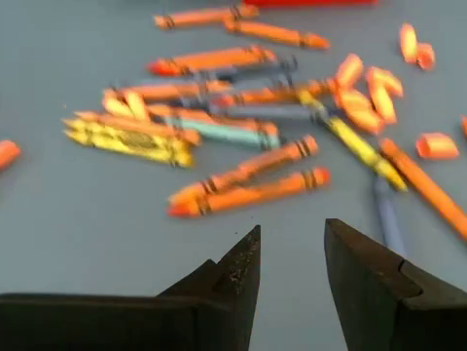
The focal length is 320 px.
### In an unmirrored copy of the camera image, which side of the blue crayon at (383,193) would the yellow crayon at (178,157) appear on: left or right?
Left

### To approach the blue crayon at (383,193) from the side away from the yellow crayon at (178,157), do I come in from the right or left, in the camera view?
Right

